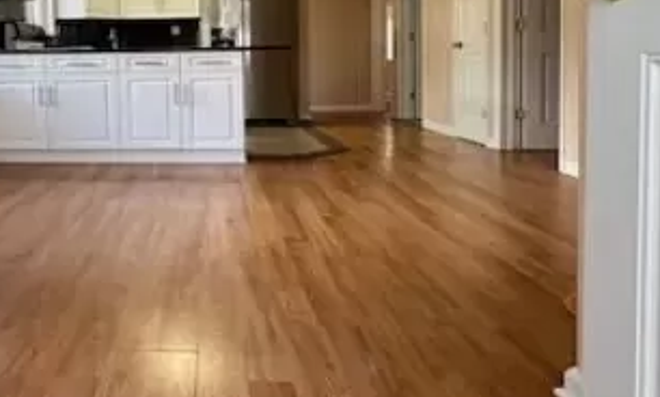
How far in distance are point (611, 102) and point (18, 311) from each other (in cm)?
163

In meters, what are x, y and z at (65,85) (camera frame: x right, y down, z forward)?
(-1.82, -0.76, 4.75)

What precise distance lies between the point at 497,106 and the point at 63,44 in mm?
3516

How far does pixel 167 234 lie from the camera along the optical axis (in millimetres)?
3013

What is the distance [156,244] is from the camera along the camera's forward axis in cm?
284

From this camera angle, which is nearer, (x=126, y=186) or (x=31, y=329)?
(x=31, y=329)

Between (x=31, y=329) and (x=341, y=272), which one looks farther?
(x=341, y=272)

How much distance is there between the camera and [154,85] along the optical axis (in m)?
4.85

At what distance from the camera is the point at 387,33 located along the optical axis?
31.2ft

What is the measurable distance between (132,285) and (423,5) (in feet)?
19.9

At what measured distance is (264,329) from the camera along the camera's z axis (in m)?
2.04

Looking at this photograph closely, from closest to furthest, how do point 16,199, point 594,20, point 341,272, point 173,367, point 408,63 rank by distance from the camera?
point 594,20 < point 173,367 < point 341,272 < point 16,199 < point 408,63

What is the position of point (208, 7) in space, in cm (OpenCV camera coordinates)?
(-140, -220, 817)

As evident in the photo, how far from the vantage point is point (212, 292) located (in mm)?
2316

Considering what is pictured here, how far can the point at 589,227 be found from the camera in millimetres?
1267

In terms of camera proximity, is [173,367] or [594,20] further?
[173,367]

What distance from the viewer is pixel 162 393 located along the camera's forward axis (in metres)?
1.62

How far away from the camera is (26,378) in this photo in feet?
5.34

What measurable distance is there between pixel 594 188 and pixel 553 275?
1.49m

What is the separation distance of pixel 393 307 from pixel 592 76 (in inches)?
47.1

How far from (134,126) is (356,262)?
105 inches

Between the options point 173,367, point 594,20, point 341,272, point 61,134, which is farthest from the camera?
point 61,134

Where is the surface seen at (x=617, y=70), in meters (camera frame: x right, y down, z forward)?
(0.39, -0.19, 1.14)
